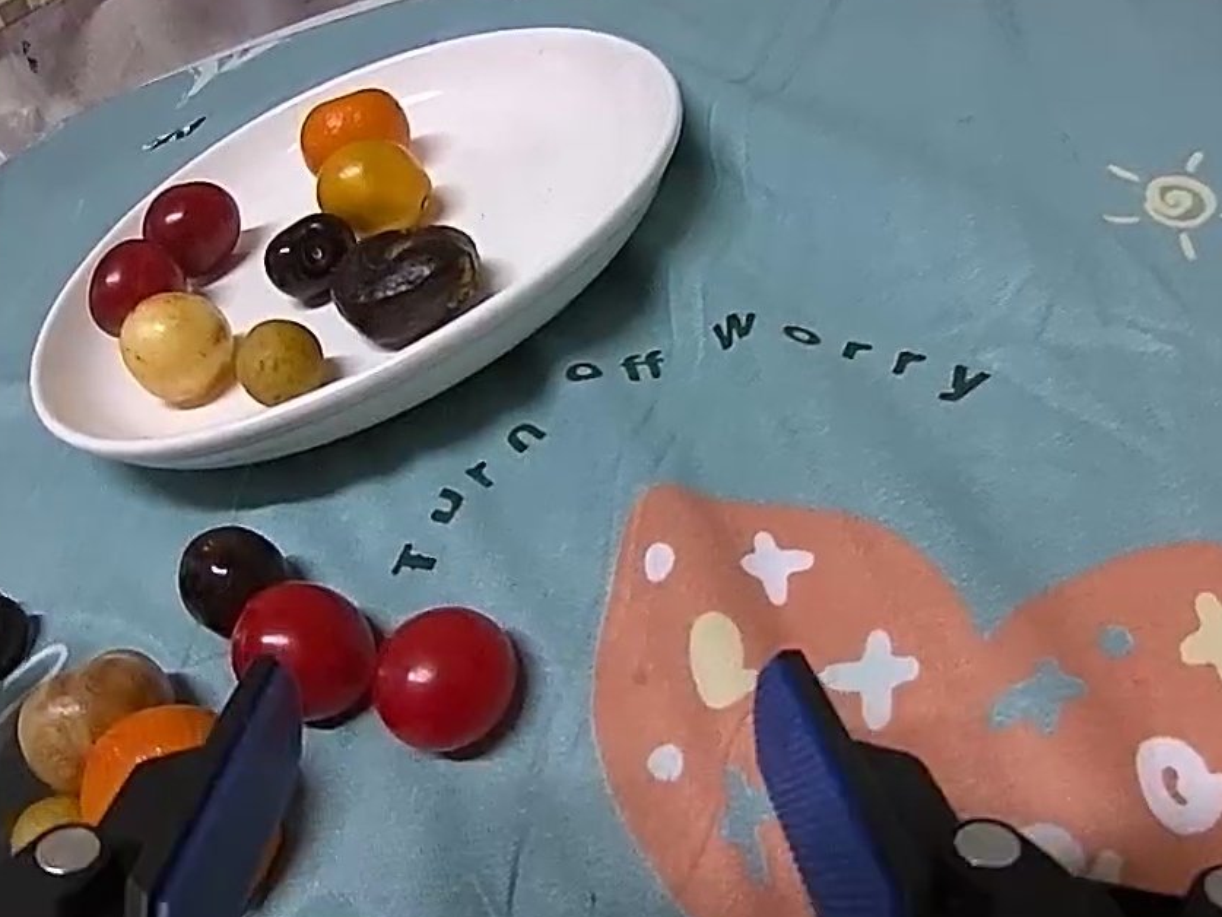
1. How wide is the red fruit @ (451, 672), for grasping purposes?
~0.029 m
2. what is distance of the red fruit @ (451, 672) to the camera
~0.169 m
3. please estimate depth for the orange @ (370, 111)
~0.344 m
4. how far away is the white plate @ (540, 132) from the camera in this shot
~0.346 m
